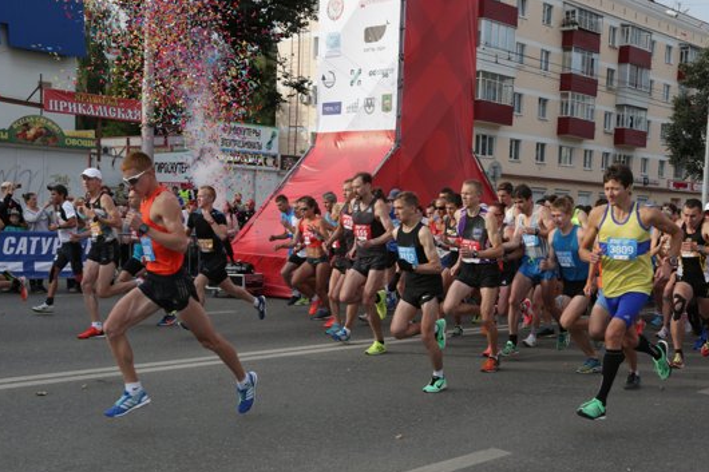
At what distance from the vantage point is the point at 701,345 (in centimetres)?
1102

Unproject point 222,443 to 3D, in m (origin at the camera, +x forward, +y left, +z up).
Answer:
(5.63, 0.87, -1.38)

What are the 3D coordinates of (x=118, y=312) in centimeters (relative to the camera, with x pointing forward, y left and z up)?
(618, 170, -55)

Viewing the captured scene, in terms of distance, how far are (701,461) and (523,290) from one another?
488cm

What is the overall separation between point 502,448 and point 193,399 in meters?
2.65

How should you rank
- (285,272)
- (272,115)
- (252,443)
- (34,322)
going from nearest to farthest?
(252,443) < (34,322) < (285,272) < (272,115)

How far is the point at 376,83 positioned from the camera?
17.0 meters

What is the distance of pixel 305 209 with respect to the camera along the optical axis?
41.2 ft

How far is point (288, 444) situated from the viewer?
5.65 m

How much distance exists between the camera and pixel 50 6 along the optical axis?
142 feet

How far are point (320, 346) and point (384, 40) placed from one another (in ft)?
28.5

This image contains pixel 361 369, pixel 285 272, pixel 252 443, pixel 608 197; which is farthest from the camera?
pixel 285 272

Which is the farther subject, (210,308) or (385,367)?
(210,308)

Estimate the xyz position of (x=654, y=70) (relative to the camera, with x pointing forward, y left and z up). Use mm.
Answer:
(58567, -20742, 11447)

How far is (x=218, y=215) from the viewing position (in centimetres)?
1192

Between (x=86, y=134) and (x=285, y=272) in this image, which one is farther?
(x=86, y=134)

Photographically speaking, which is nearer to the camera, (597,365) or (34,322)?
(597,365)

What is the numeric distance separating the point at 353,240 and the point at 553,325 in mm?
3586

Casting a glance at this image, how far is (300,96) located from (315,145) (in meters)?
35.2

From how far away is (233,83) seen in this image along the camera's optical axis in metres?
26.6

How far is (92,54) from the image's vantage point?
2021 inches

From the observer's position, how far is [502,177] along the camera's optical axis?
46.6 meters

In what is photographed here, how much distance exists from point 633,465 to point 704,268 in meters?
5.58
